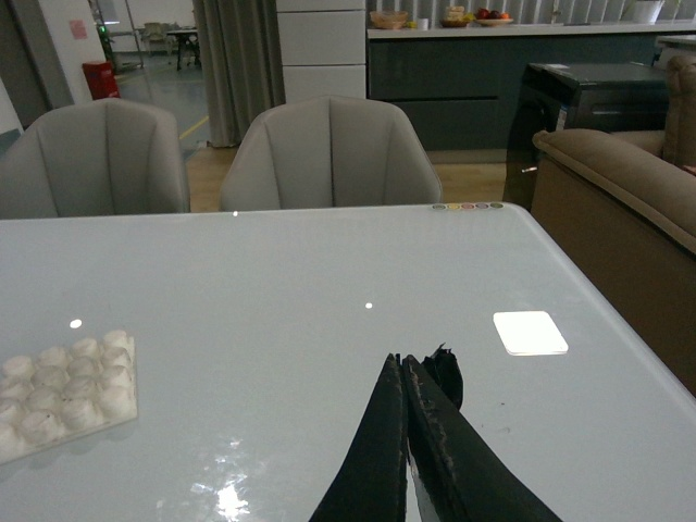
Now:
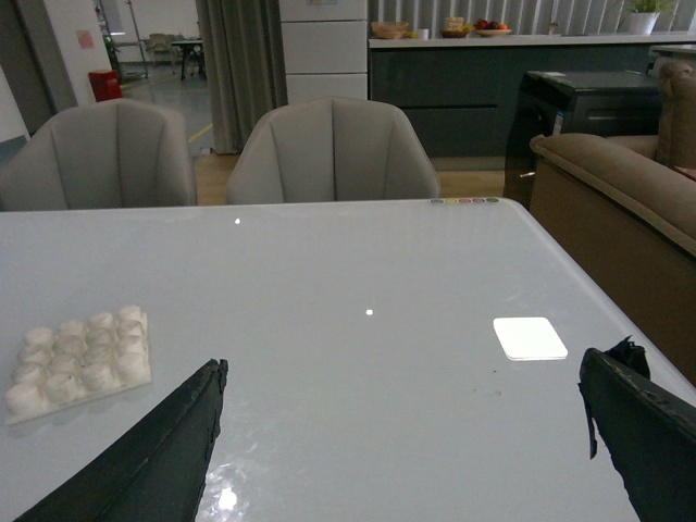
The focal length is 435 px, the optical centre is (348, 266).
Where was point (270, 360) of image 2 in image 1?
[263, 390]
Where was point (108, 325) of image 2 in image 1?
[91, 353]
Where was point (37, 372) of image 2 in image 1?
[13, 409]
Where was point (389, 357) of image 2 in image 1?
hidden
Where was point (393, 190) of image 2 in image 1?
[392, 194]
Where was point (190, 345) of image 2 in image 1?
[179, 373]
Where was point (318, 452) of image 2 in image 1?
[313, 500]
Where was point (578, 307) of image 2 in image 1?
[587, 327]
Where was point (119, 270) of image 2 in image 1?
[106, 285]
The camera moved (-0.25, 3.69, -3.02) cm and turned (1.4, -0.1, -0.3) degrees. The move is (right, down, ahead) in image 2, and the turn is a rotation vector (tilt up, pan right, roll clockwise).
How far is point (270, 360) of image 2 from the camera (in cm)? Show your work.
In image 1: (263, 390)
Lens distortion: small
Without the rotation = (263, 390) rotated by (-1.4, 0.1, 0.3) degrees = (262, 401)
Shift in y = 401 - 360 = 41 px
Pixels from centre = 401 - 266 = 135 px
Depth = (focal length * move down - pixels from centre * move ahead) / shift = (435 * 3.69 - 135 * (-3.02)) / 41 = (1605.15 - (-407.7)) / 41 = 2012.85 / 41 = 49.1 cm
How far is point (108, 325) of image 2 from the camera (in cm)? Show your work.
In image 1: (91, 353)
Lens distortion: small
Without the rotation = (91, 353) rotated by (-1.4, 0.1, 0.3) degrees = (90, 363)
Shift in y = 363 - 325 = 38 px
Pixels from centre = 363 - 266 = 97 px
Depth = (focal length * move down - pixels from centre * move ahead) / shift = (435 * 3.69 - 97 * (-3.02)) / 38 = (1605.15 - (-292.94)) / 38 = 1898.09 / 38 = 49.9 cm
